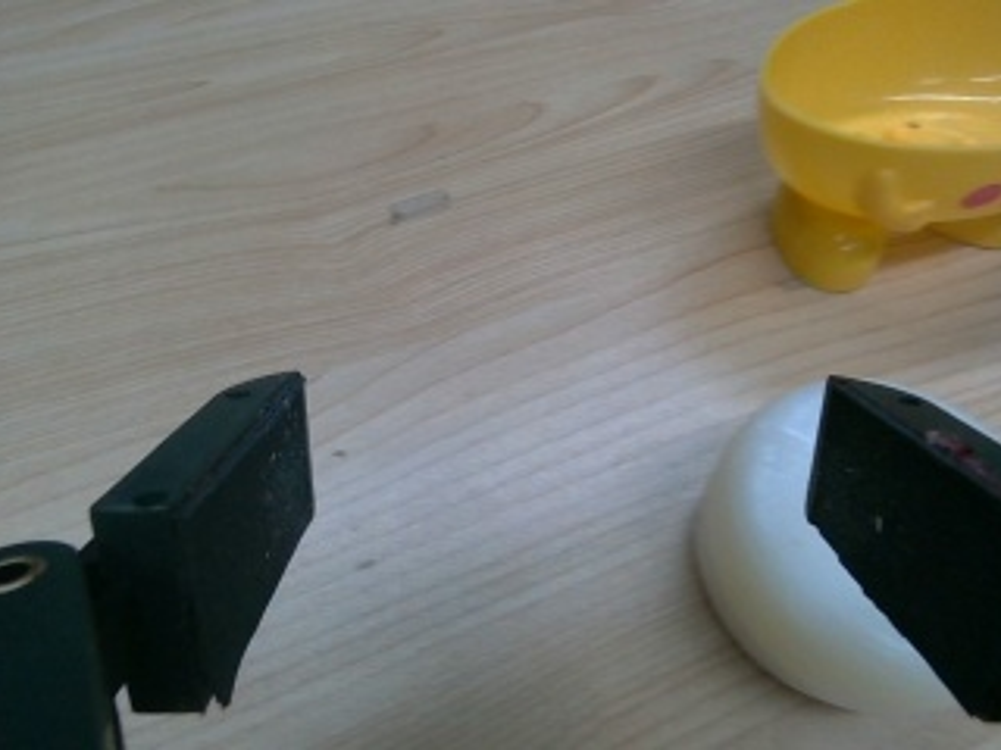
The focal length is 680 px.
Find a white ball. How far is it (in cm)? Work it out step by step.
Pixel: (799, 617)
Edge pixels: (742, 430), (857, 710)
Apparent span = √((857 − 742)² + (710 − 430)²) = 303 px
True span ≈ 5.7 cm
Depth = focal length × true span / apparent span = 680 × 5.7 / 303 = 12.8 cm
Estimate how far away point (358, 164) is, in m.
0.238
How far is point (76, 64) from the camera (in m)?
0.269
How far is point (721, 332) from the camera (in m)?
0.199
